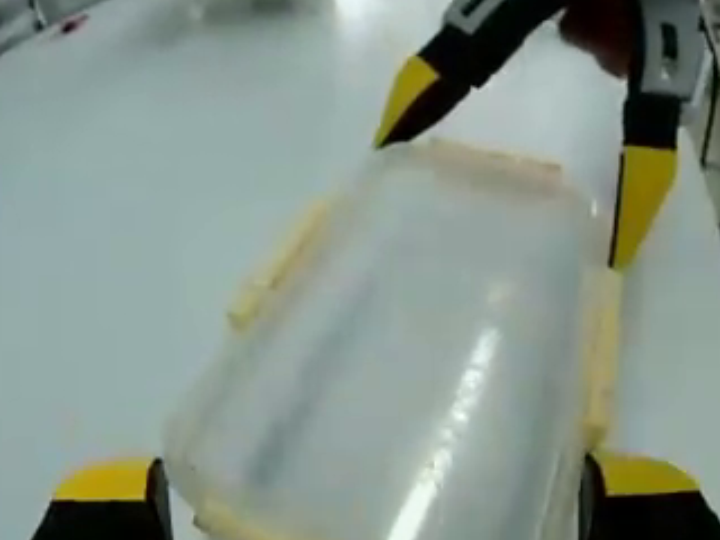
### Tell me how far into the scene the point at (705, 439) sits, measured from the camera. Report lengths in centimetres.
16.8 cm

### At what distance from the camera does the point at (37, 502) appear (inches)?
6.3 in

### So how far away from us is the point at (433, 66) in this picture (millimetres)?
202 mm

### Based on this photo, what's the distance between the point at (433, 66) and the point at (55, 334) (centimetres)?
24.5 cm

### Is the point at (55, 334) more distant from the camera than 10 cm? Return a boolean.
true

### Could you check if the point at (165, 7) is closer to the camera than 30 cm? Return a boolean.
false

